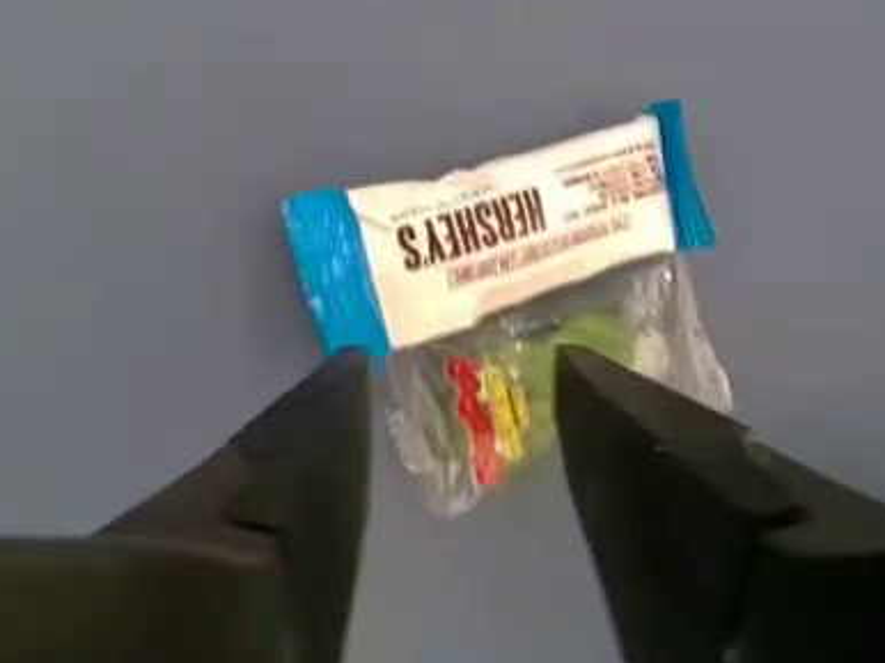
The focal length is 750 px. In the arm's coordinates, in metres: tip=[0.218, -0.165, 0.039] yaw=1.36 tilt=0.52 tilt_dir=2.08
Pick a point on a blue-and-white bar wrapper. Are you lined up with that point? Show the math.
Blue-and-white bar wrapper: at (500, 244)
Spot straight below the gripper: (380, 363)
Gap right in the picture ~ 0.024 m
Gap up in the picture ~ 0.022 m
Picture right, in the arm's axes = (cos(yaw), sin(yaw)) = (cos(1.36), sin(1.36)) = (0.209, 0.978)
Picture up, in the arm's axes = (-sin(yaw), cos(yaw)) = (-0.978, 0.209)
Move = gap right * picture right + gap up * picture up = 0.024 * (0.209, 0.978) + 0.022 * (-0.978, 0.209) = (-0.016, 0.028) m
Target = tip + move = (0.218, -0.165) + (-0.016, 0.028) = (0.202, -0.137) m
Length of the move = sqrt((-0.016)**2 + 0.028**2) = 0.032 m
Lined up (within 0.02 m)? 0.032 >= 0.02, so no
